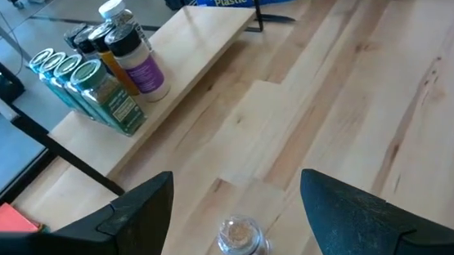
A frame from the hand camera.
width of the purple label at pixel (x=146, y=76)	1.6 inches.
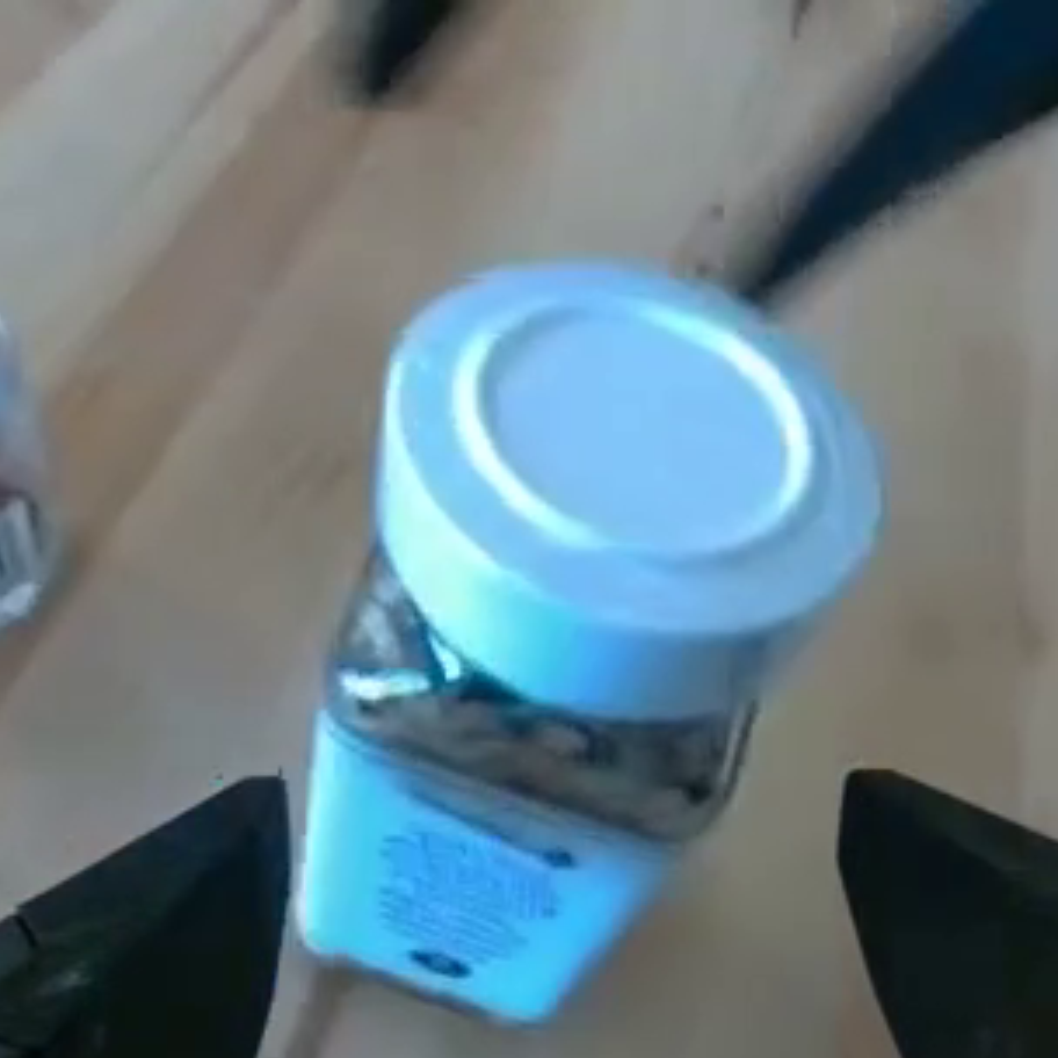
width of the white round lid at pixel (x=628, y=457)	1.7 inches.
